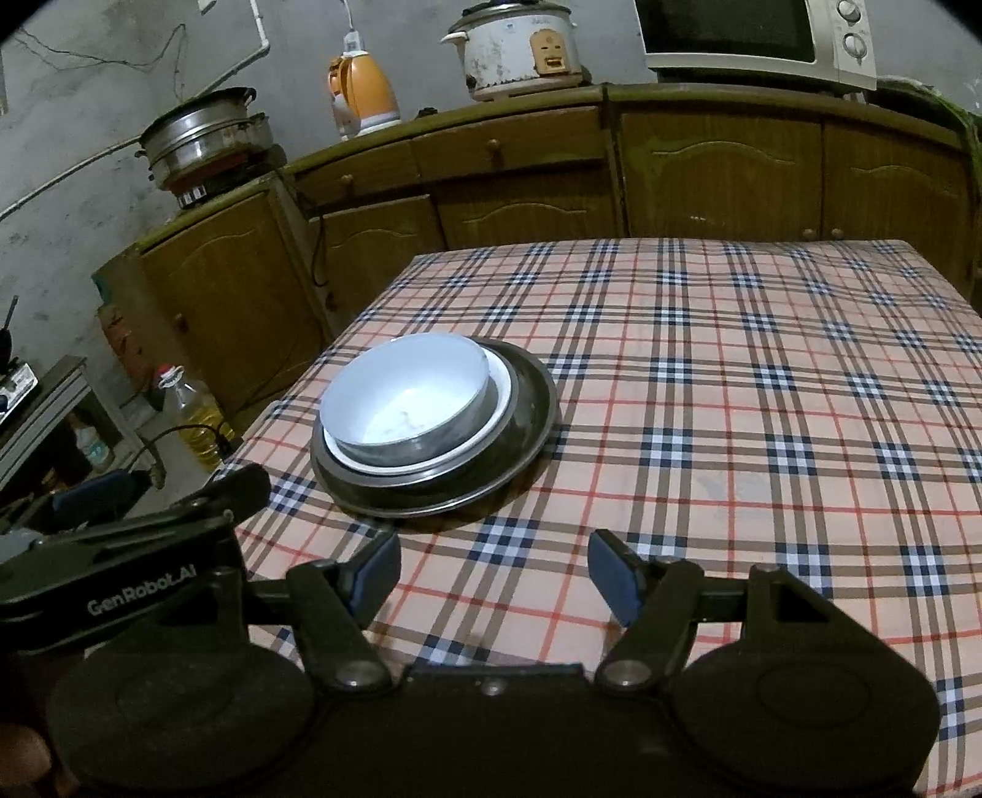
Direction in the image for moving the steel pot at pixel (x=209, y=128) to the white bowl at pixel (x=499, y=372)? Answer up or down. down
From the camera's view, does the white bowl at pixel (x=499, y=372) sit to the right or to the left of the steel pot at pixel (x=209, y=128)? right
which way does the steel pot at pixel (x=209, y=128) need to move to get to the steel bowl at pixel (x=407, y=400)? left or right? right
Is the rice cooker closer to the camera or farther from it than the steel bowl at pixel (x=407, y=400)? farther
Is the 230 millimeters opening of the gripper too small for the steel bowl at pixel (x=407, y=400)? nope
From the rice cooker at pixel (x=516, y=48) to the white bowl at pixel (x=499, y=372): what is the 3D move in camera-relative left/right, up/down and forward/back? left: 43 millimeters / down: 734 millimeters / back: 348 millimeters
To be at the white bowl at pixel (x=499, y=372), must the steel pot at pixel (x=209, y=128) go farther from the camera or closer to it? closer
